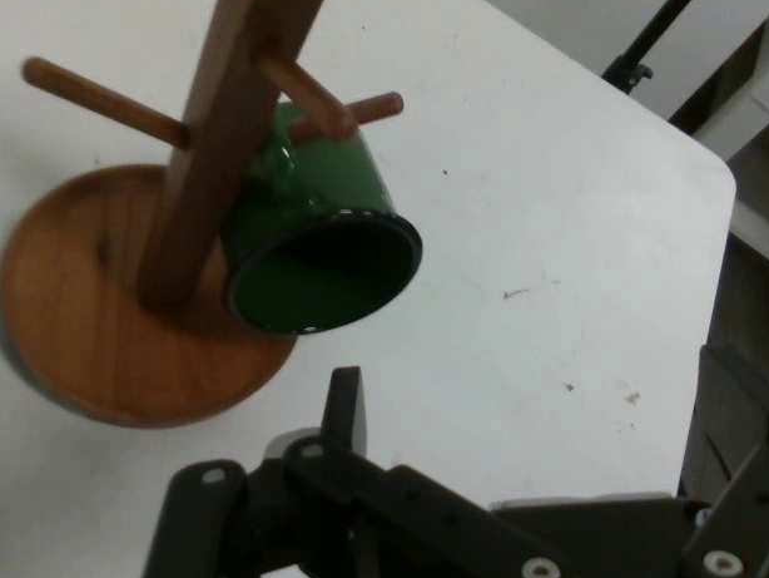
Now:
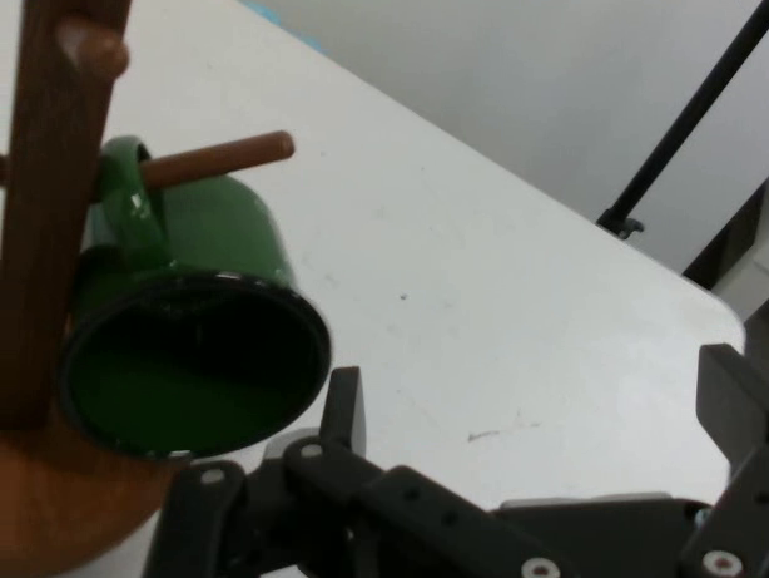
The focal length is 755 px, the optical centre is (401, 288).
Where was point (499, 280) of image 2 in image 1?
[526, 151]
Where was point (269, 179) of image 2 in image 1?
[322, 55]
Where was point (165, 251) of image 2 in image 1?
[306, 191]
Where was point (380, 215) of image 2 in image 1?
[421, 88]
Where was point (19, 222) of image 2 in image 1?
[198, 173]
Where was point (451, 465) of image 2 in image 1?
[489, 323]
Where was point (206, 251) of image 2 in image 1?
[333, 188]
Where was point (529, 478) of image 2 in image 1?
[549, 331]
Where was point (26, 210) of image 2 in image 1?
[206, 165]
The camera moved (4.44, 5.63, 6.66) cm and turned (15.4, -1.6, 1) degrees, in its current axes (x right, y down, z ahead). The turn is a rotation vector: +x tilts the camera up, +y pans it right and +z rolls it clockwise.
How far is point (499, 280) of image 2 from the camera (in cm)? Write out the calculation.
In image 1: (526, 151)
Lens distortion: small
Without the rotation = (526, 151) rotated by (-15.4, 1.6, -1) degrees = (546, 353)
Parallax in y = 353 − 280 = 73 px
Pixels from centre = 353 − 288 = 65 px
Depth = (focal length × move down − pixels from centre × move ahead) / parallax = (755 × 5.63 − 65 × 6.66) / 73 = (4250.65 − 432.9) / 73 = 3817.75 / 73 = 52.3 cm
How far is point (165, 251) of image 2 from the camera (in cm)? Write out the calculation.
In image 1: (306, 191)
Lens distortion: small
Without the rotation = (306, 191) rotated by (-15.4, 1.6, -1) degrees = (327, 397)
Parallax in x = 327 − 165 = 162 px
Pixels from centre = 327 − 401 = -74 px
Depth = (focal length × move right − pixels from centre × move ahead) / parallax = (755 × 4.44 − (-74) × 6.66) / 162 = (3352.2 − (-492.84)) / 162 = 3845.04 / 162 = 23.7 cm
